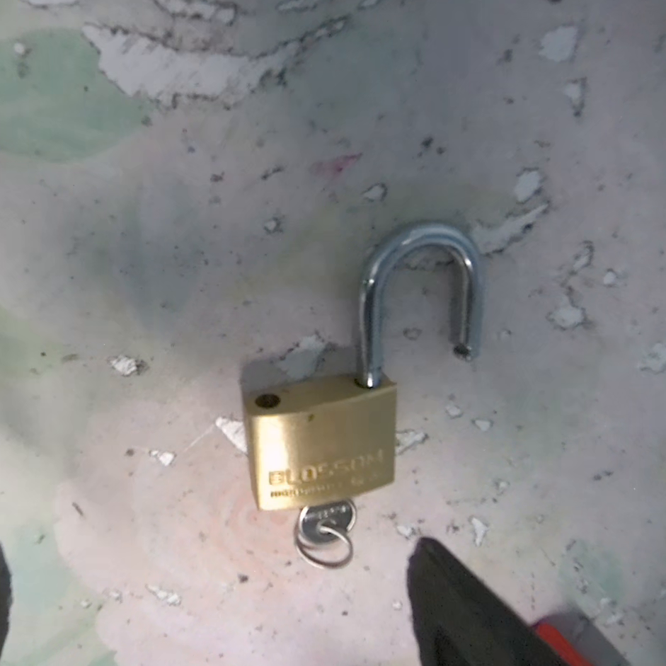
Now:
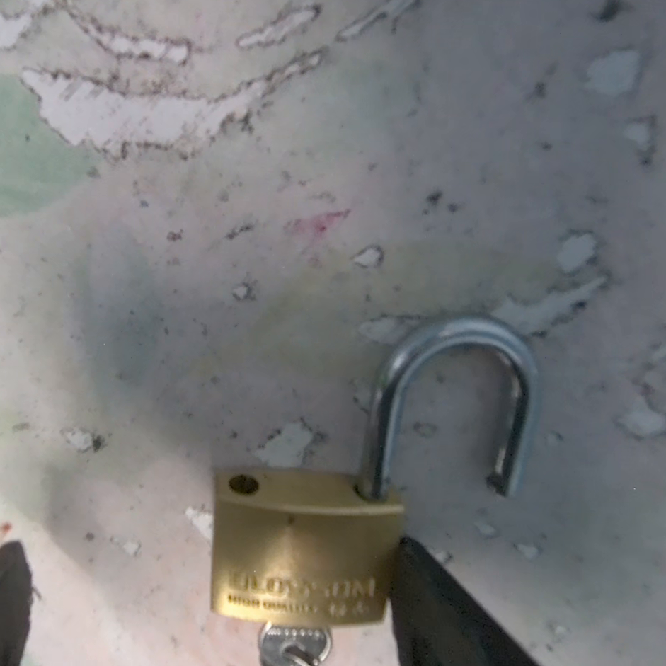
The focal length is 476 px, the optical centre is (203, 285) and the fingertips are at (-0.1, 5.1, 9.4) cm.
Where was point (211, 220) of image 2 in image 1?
[248, 163]
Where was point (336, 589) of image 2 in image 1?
[354, 465]
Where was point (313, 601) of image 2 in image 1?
[337, 479]
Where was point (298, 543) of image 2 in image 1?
[318, 434]
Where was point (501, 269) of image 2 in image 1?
[473, 200]
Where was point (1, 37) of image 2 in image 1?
out of view
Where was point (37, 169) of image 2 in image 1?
[93, 117]
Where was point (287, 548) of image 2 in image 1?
[309, 440]
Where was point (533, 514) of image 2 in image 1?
[488, 396]
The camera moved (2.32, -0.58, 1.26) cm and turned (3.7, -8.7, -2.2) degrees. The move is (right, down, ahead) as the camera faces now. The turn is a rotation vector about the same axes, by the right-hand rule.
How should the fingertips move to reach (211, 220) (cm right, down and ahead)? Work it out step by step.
Same point in image 1: (248, 163)
Lens distortion: small
With the camera's turn undone = (248, 163) rotated by (-3.7, 8.7, 2.2) degrees = (326, 196)
Disparity in x = 326 - 211 = 115 px
Pixels from centre = 326 - 203 = 123 px
Depth = (focal length * move right - pixels from centre * move ahead) / disparity = (476 * 2.32 - 123 * 1.26) / 115 = (1104.32 - 154.98) / 115 = 949.34 / 115 = 8.3 cm
Right of the camera = (x - centre x) * depth / focal length = (211 - 203) * 8.3 / 476 = 0.1 cm
Down from the camera = (y - centre y) * depth / focal length = (220 - 285) * 8.3 / 476 = -1.1 cm
Offset = (right, down, depth) - fingertips = (0.1, -1.1, 8.3) - (-0.1, 5.1, 9.4) = (0.2, -6.2, -1.1) cm
Is that point where the fingertips would close? no
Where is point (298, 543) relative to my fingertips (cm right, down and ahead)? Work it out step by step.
Same point in image 1: (318, 434)
Lens distortion: small
With the camera's turn undone = (318, 434) rotated by (-3.7, 8.7, 2.2) degrees = (395, 483)
Disparity in x = 395 - 298 = 97 px
Pixels from centre = 395 - 203 = 192 px
Depth = (focal length * move right - pixels from centre * move ahead) / disparity = (476 * 2.32 - 192 * 1.26) / 97 = (1104.32 - 241.92) / 97 = 862.4 / 97 = 8.9 cm
Right of the camera ≈ 1.8 cm
Down from the camera ≈ 4.5 cm
Offset = (right, down, depth) - fingertips = (1.8, 4.5, 8.9) - (-0.1, 5.1, 9.4) = (1.9, -0.6, -0.5) cm
Is that point where the fingertips would close? yes
